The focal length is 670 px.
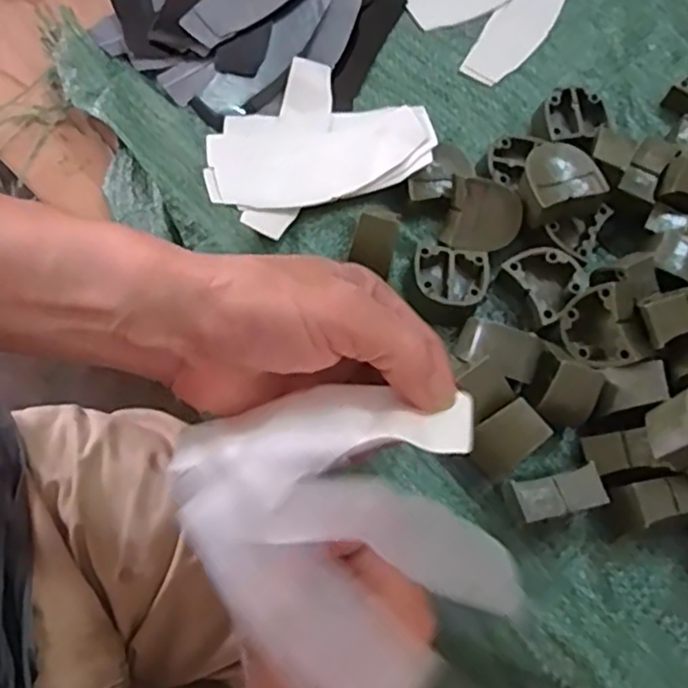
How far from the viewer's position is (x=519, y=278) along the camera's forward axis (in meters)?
0.409

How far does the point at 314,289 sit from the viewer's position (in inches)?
10.27

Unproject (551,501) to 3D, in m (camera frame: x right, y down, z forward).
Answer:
(0.101, 0.076, 0.350)

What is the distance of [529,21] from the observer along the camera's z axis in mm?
494

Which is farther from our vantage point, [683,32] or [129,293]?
[683,32]

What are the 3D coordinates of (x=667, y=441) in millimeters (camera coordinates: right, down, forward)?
(155, 46, 343)

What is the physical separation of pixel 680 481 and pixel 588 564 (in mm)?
65

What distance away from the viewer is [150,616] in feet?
1.400

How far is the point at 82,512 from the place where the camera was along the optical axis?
1.390ft

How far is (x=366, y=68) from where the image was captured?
0.470m

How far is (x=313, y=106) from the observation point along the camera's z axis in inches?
17.48

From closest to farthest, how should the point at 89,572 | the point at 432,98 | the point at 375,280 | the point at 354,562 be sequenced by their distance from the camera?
the point at 354,562, the point at 375,280, the point at 89,572, the point at 432,98

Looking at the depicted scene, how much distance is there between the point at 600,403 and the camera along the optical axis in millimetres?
377

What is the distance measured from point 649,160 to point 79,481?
0.414 metres

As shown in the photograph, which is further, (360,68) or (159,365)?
(360,68)

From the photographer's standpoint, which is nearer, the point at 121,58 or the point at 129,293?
the point at 129,293

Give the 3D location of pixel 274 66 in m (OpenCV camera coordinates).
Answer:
(-0.048, -0.190, 0.442)

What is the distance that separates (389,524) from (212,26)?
348mm

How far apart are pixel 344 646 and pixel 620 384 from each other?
0.677ft

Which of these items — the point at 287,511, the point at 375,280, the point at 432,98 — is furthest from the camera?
the point at 432,98

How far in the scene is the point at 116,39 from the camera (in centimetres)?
44.8

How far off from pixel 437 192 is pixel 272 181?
4.13 inches

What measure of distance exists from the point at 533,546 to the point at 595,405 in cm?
8.2
